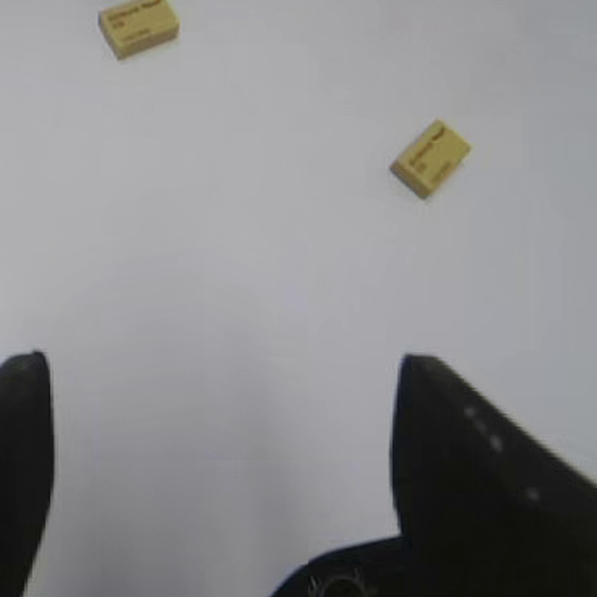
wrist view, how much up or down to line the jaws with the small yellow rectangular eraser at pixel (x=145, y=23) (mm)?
Up 19mm

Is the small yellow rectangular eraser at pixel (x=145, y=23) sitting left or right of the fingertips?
Left

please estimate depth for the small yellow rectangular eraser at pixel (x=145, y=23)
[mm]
360mm

